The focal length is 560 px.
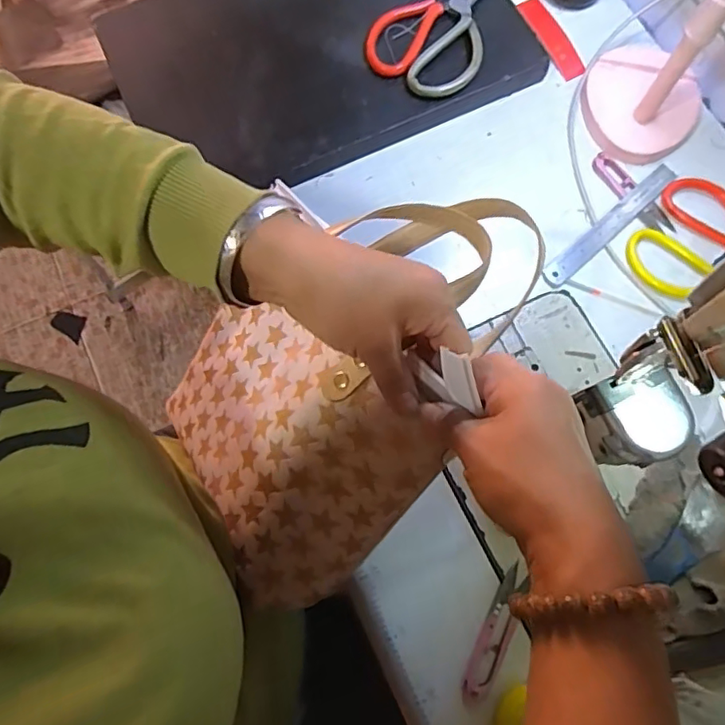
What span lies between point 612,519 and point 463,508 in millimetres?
244

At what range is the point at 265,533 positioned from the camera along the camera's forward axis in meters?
0.366

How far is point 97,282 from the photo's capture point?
53.22 inches

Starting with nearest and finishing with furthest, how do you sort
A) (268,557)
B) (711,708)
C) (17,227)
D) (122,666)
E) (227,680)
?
(122,666), (227,680), (17,227), (268,557), (711,708)

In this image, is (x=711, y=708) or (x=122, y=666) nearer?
(x=122, y=666)

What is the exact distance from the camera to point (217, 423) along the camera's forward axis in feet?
1.351

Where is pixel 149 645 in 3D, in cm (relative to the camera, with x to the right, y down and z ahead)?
(-8.9, 11.9, 23.4)

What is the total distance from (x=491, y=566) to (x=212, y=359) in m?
0.277

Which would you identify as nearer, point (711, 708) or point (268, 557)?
point (268, 557)

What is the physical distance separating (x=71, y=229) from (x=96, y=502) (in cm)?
13.7

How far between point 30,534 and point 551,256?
1.509ft

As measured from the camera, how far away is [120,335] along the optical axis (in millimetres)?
1327

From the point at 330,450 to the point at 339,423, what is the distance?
19 millimetres

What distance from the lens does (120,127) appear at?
0.273m

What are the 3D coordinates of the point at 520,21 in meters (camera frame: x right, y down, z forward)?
(0.169, -0.364, 0.596)

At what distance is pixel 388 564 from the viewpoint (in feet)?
1.477

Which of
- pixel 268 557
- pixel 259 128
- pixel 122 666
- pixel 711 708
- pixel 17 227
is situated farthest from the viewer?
pixel 259 128

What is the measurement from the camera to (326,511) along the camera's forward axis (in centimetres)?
34.6

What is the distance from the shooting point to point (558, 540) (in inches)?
8.45

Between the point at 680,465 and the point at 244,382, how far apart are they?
36.3cm

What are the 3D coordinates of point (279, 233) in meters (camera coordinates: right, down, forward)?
(-0.039, -0.060, 0.261)

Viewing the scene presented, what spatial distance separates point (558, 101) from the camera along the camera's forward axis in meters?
0.570

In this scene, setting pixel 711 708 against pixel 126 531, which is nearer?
pixel 126 531
